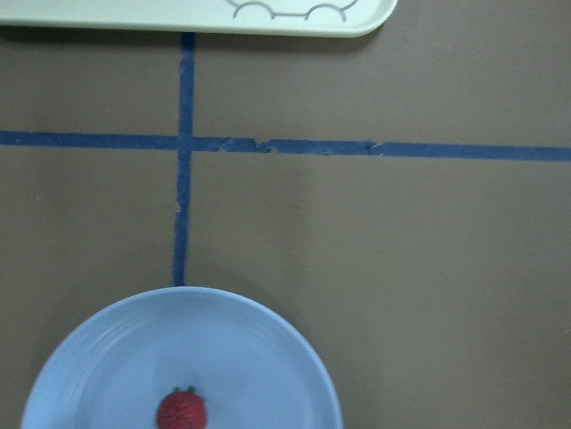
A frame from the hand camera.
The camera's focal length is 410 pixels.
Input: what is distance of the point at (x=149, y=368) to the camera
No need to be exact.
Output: 31 centimeters
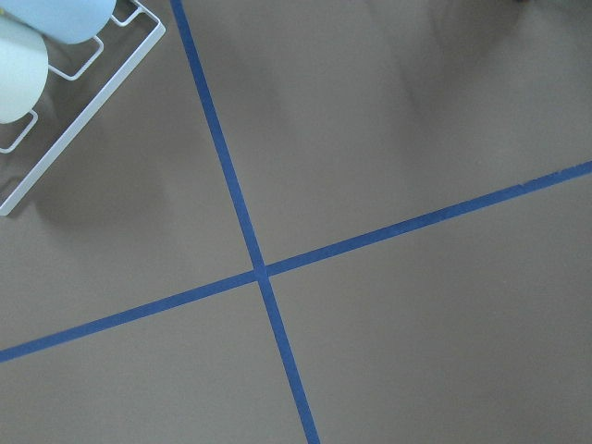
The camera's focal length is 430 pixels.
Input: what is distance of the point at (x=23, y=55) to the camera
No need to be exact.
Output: 30 centimeters
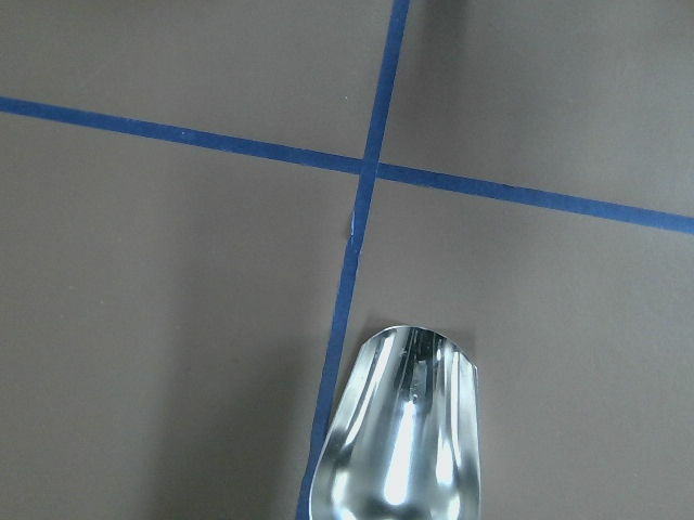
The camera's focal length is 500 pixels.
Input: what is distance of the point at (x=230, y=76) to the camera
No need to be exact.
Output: 32 centimeters
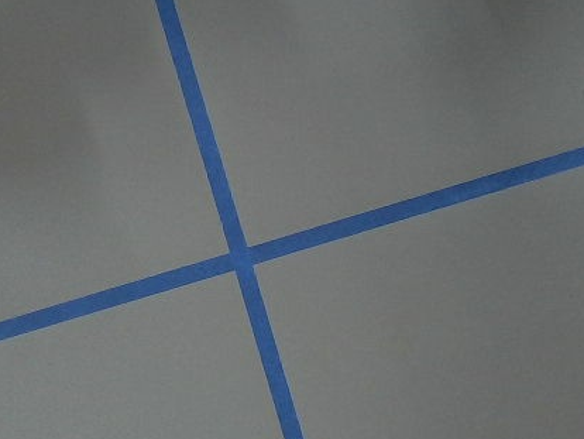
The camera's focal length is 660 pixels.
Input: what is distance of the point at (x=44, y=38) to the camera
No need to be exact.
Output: 37 centimeters
